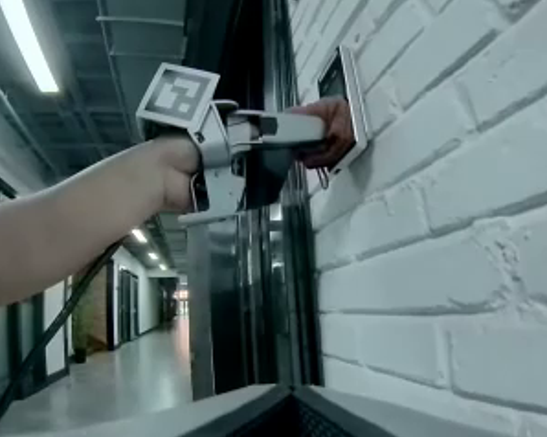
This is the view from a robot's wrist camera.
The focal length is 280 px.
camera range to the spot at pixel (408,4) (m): 0.23
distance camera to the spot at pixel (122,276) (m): 4.00
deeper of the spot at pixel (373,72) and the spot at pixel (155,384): spot at pixel (155,384)
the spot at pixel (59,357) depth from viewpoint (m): 3.25
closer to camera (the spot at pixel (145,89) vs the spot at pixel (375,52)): spot at pixel (375,52)
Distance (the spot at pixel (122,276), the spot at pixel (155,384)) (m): 1.88
